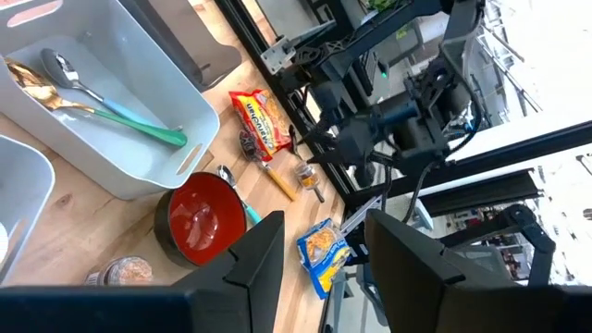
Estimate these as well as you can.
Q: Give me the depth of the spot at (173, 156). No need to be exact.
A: 39 cm
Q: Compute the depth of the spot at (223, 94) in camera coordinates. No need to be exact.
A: 54 cm
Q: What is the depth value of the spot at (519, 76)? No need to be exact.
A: 389 cm
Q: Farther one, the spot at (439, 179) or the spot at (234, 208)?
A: the spot at (439, 179)
